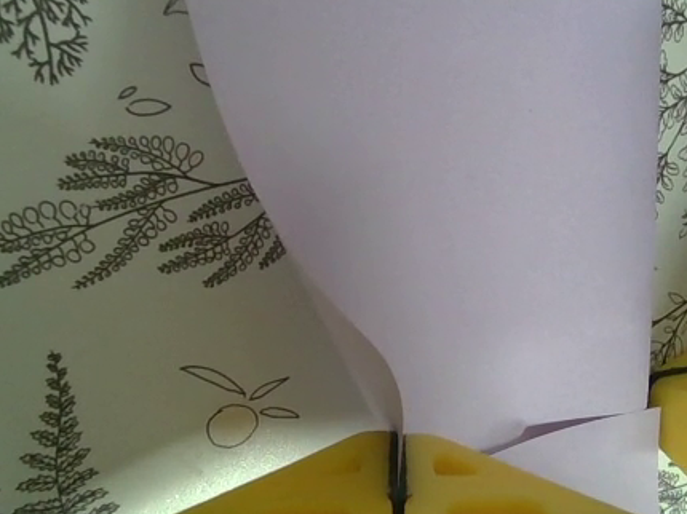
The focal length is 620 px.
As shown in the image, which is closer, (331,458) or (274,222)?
(331,458)

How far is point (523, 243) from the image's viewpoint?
0.12m

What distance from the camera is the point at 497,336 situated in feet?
0.41

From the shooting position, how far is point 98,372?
0.10 metres

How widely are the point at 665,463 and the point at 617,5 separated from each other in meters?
0.11

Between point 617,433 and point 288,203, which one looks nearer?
point 288,203

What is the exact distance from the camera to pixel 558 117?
121mm

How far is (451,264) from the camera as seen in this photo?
11.9 cm

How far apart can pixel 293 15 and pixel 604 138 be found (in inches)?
2.75

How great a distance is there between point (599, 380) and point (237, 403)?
0.261 feet

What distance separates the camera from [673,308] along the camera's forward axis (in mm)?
144

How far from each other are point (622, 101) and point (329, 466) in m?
0.10

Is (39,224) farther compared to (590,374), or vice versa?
(590,374)

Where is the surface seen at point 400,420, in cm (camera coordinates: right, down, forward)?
(1.1, 3.2, 12.1)

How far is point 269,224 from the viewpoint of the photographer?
105 millimetres

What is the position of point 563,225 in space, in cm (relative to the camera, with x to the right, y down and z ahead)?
(4.6, -0.6, 12.6)

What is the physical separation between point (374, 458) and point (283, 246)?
4.1cm

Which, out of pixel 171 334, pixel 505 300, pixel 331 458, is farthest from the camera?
pixel 505 300

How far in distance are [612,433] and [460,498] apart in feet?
0.27

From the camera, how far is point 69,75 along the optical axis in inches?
3.58

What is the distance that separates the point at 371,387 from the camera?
4.63 inches

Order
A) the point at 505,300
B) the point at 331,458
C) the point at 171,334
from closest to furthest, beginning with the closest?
1. the point at 331,458
2. the point at 171,334
3. the point at 505,300

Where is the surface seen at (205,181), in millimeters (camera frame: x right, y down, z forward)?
(-22, -12, 100)
